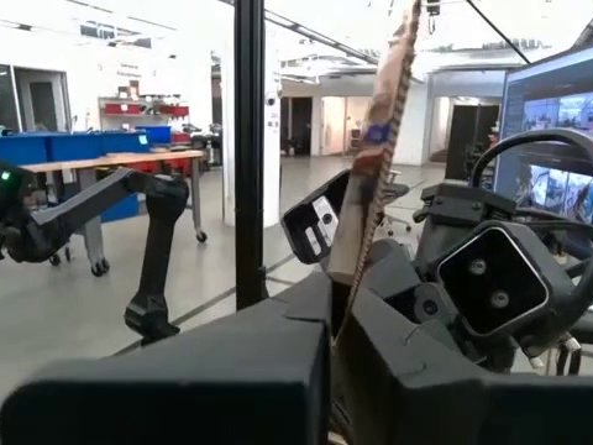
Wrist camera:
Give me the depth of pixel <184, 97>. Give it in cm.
Around 555.0 cm.

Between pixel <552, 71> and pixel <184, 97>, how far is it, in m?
Around 5.262 m.

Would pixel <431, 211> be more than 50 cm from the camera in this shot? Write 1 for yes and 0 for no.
0

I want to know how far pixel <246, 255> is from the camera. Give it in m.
Around 0.624 m.

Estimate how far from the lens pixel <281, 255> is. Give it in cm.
Around 383.6 cm.

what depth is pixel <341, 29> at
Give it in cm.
Around 508.3 cm.

